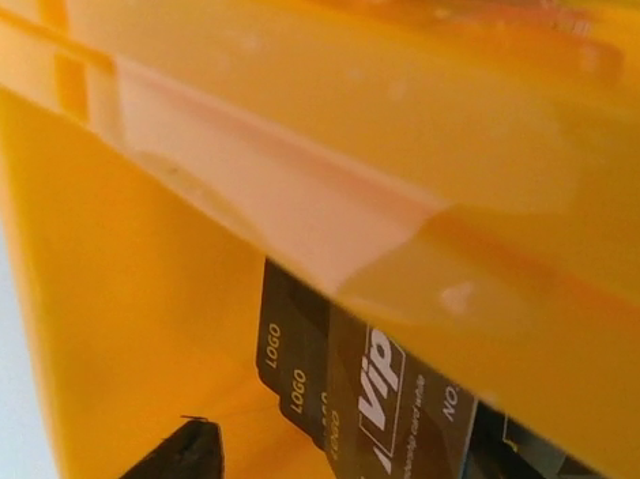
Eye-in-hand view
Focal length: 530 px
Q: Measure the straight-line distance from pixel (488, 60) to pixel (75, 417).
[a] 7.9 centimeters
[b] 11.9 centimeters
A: b
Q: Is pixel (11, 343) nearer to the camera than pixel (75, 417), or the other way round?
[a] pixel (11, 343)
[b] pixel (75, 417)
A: b
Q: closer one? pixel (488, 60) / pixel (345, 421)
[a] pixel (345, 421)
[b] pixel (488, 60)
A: b
